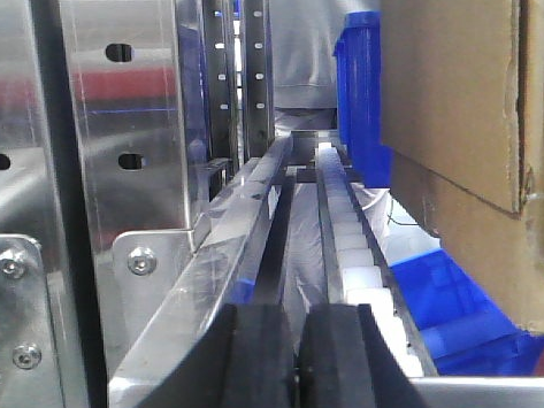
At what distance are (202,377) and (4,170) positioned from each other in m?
0.210

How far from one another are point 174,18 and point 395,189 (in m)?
0.250

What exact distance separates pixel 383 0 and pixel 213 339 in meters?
0.371

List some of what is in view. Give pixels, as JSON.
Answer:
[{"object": "rollers", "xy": [349, 238]}]

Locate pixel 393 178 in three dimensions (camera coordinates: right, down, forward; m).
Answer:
(0.093, -0.019, 0.431)

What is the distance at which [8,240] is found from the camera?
0.267 meters

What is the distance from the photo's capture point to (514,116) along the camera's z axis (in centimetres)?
21.7

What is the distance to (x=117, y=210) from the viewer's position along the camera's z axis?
266 millimetres

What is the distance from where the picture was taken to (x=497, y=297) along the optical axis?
25.6cm

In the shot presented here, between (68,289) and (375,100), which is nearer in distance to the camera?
(68,289)

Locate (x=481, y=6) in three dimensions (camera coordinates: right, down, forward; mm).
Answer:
(90, -85, 240)

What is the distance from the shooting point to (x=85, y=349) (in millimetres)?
297

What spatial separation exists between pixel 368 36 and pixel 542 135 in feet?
1.657

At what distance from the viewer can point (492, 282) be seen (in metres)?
0.259

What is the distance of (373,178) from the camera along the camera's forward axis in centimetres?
67.9

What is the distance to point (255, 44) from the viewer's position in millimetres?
844

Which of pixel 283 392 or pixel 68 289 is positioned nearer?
pixel 283 392

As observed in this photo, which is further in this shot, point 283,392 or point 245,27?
point 245,27
